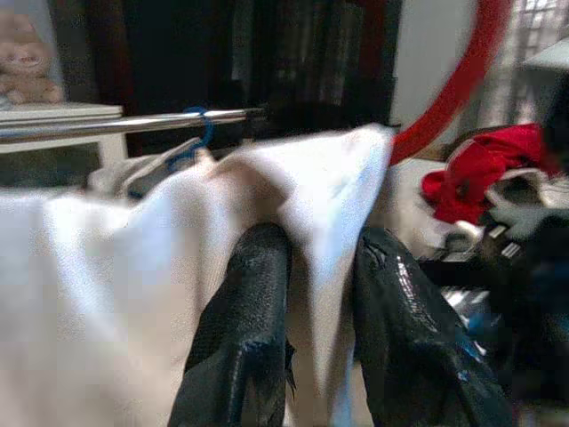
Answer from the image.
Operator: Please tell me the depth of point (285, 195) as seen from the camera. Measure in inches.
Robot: Looks like 3.2 in.
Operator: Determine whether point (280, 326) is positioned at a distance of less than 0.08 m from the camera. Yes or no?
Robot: yes
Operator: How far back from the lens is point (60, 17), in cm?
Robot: Looks like 90.5 cm.
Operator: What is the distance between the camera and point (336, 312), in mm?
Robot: Its depth is about 84 mm.
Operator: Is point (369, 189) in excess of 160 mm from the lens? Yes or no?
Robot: no
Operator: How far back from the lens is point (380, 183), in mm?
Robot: It's roughly 98 mm from the lens.
